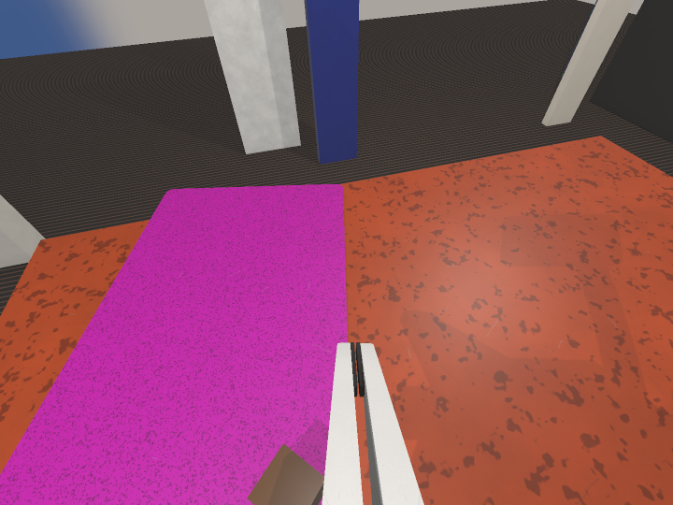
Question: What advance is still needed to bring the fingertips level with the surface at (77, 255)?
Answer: About 16.5 cm.

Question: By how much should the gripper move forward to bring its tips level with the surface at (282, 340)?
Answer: About 7.5 cm.

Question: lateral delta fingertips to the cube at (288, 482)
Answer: 3.4 cm left.

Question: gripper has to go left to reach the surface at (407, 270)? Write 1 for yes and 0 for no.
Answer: 0

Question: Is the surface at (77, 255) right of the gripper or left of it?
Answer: Left.

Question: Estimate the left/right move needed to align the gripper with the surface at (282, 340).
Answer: 5.2 cm left.

